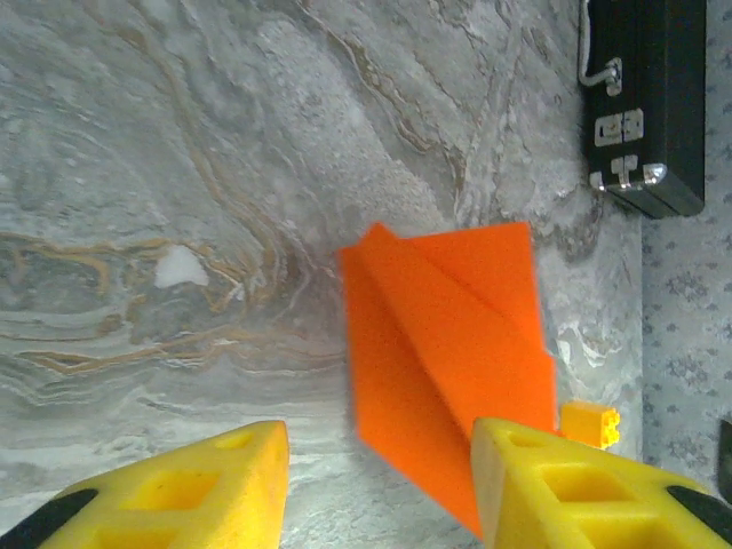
the small yellow-orange block @ 589,422 distance from lens - 401 mm
the box @ 645,103 camera depth - 400 mm
range delta the spot at 686,311 minus the spot at 172,284 - 429 mm
the dart @ 440,366 z-depth - 208 mm
